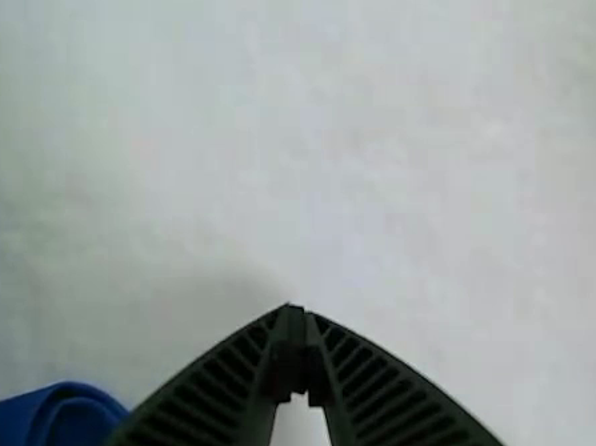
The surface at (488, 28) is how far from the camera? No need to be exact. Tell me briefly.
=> Roughly 15 cm.
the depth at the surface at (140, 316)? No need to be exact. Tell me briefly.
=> Approximately 16 cm.
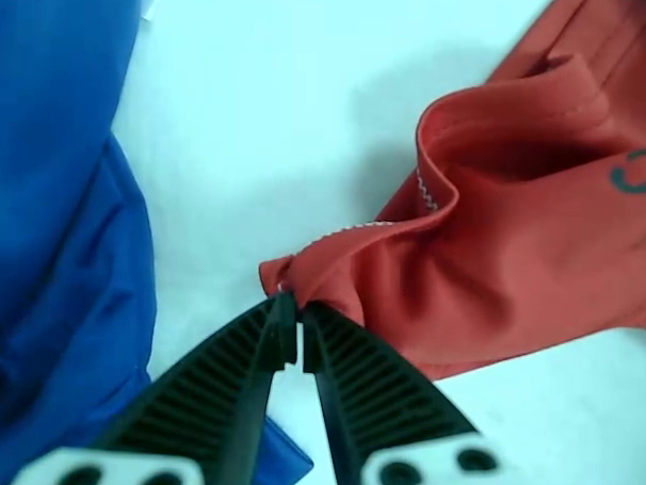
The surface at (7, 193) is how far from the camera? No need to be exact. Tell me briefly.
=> Roughly 12 cm.
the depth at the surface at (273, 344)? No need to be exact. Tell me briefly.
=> Approximately 12 cm.
